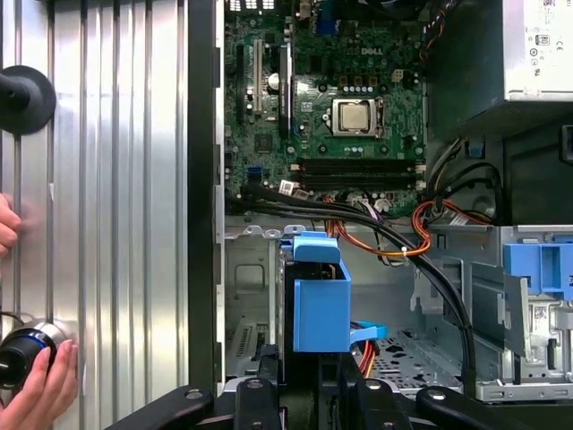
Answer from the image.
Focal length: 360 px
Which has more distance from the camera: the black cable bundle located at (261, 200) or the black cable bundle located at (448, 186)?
black cable bundle located at (448, 186)
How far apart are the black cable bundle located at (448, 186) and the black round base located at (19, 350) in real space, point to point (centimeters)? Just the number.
52.8
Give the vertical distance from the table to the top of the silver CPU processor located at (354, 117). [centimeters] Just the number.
2.1
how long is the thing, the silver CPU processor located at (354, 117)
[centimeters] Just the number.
6.9
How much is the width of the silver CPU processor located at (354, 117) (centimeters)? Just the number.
4.6
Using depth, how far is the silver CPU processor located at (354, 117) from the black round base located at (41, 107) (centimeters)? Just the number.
38.3
